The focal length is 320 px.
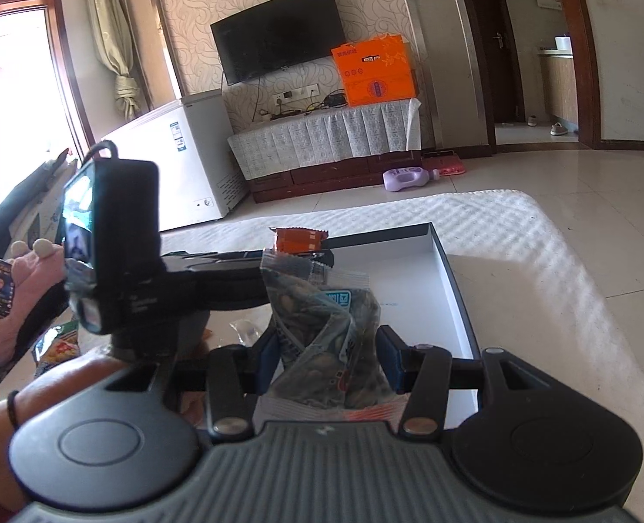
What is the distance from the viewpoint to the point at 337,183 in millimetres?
2029

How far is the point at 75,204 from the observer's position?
130 millimetres

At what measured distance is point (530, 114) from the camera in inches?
106.40

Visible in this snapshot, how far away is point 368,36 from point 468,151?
1.08 m

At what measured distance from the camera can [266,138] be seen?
1933 millimetres

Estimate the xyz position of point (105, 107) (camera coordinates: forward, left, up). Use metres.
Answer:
(2.010, 1.817, 1.272)

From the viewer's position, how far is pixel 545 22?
2071 millimetres

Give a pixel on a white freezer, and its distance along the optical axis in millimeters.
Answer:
[178,161], 1901 millimeters

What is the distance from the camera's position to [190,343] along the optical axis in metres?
0.17

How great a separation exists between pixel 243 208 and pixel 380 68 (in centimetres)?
130.1

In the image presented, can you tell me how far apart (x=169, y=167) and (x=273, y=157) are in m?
0.71

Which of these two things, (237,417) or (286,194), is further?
(286,194)

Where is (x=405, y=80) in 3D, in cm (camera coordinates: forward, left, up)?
(155.0, -46.2, 101.0)

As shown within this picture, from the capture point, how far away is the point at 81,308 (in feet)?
0.42

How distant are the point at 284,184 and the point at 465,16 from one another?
1738 mm

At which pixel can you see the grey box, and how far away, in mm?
[459, 299], 261 mm

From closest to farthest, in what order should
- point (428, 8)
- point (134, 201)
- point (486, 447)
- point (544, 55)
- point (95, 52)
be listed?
point (486, 447) < point (134, 201) < point (428, 8) < point (95, 52) < point (544, 55)

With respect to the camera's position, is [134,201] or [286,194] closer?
[134,201]

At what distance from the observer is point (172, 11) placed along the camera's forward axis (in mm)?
1842
